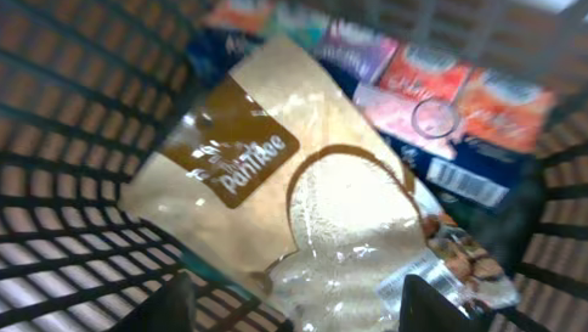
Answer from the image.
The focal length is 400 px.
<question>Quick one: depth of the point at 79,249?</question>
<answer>29.7 cm</answer>
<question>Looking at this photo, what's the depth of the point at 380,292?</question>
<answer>25.4 cm</answer>
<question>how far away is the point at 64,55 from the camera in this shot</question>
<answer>29.3 cm</answer>
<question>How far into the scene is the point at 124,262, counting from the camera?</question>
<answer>31.3 cm</answer>
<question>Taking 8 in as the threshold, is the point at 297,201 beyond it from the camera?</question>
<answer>Yep</answer>
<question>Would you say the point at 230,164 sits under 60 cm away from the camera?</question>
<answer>Yep</answer>
